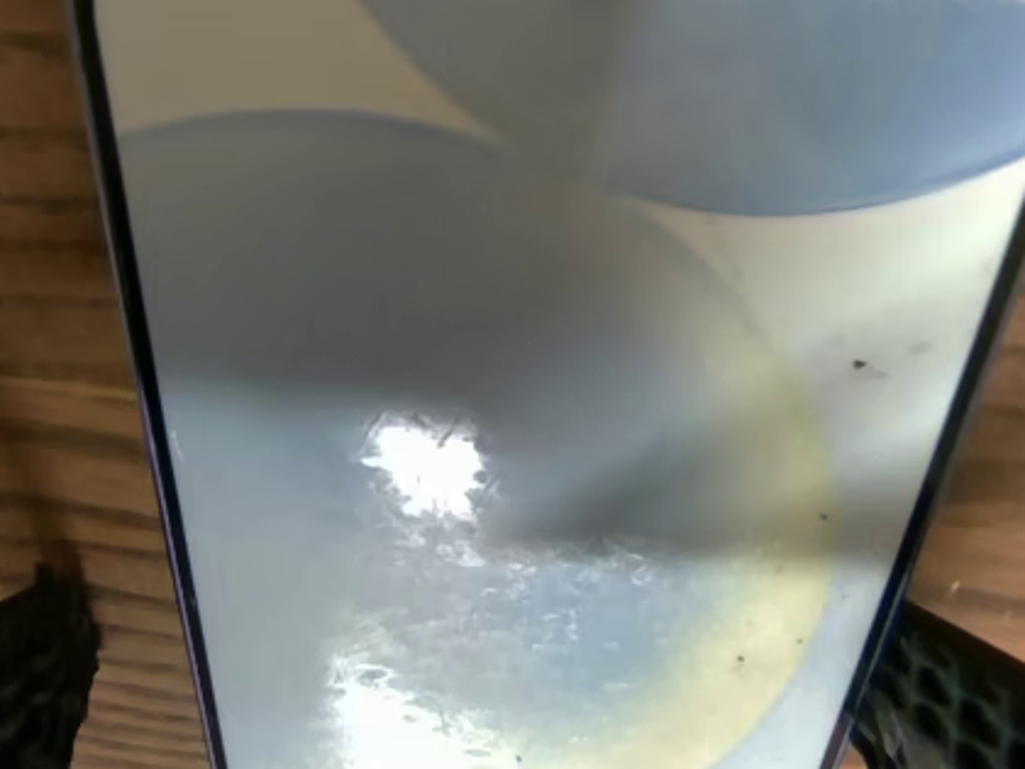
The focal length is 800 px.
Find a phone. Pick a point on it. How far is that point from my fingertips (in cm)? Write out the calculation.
Where the fingertips would meet: pixel (465, 624), depth ≈ 9.5 cm
Phone: pixel (577, 174), depth ≈ 6.9 cm
Forward = object depth − fingertip depth = 6.9 − 9.5 = -2.6 cm
Right of the fingertips ≈ 1.0 cm
Down from the fingertips ≈ -4.8 cm
Total distance = √(forward² + right² + down²) = √((-2.6)² + 1.0² + (-4.8)²) = 5.5 cm
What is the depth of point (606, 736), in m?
0.098
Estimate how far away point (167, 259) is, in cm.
7.5
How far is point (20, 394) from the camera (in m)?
0.082
